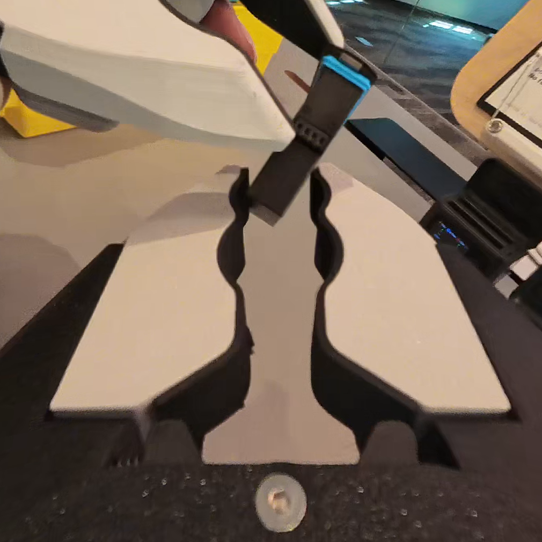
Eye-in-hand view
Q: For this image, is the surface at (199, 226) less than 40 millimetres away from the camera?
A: No
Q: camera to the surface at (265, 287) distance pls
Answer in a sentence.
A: The surface at (265, 287) lies at roughly 286 millimetres from the camera.
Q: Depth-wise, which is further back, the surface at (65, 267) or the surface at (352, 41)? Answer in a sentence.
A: For the surface at (65, 267) versus the surface at (352, 41), the deeper object is the surface at (352, 41).
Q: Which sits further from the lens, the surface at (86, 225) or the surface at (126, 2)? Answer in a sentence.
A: Depth comparison of the surface at (126, 2) and the surface at (86, 225): the farther is the surface at (86, 225).
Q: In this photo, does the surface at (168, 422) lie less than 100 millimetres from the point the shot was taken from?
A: Yes
